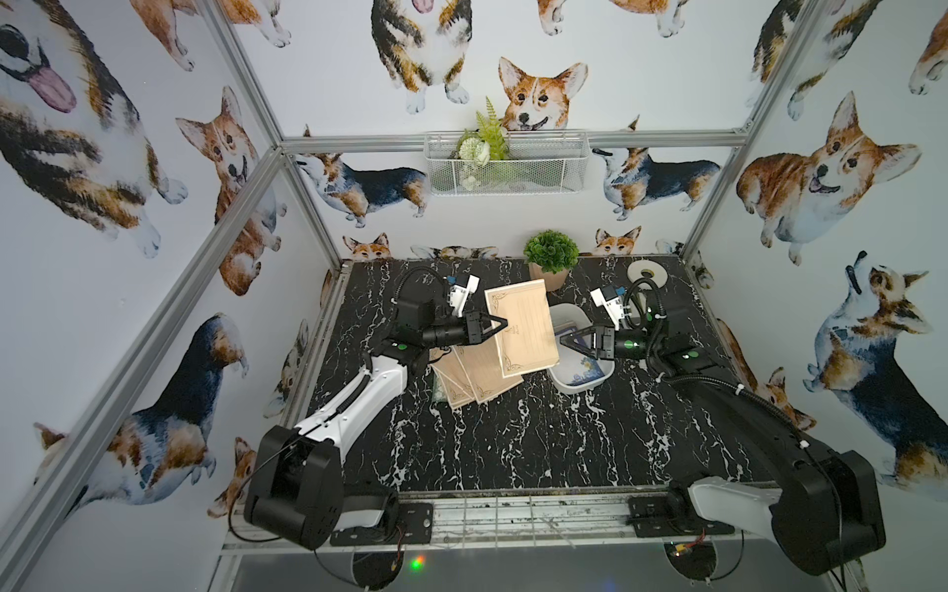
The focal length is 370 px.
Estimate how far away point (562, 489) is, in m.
0.805
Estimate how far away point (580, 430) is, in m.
0.874
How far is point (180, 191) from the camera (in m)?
0.651
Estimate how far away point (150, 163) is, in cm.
59.0
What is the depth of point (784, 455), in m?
0.445
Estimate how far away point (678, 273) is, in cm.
121.3
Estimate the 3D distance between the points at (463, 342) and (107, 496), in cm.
54.9
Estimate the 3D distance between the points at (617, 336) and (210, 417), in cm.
78.8
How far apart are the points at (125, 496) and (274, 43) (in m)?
0.864
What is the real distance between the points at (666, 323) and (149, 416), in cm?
84.4
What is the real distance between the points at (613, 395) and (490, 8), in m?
0.914
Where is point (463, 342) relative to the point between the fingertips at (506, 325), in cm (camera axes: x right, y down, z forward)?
-8.5, 2.7, -5.6
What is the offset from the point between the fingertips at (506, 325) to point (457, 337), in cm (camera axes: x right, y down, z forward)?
-9.5, 1.5, -6.5
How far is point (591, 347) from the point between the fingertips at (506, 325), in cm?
18.0
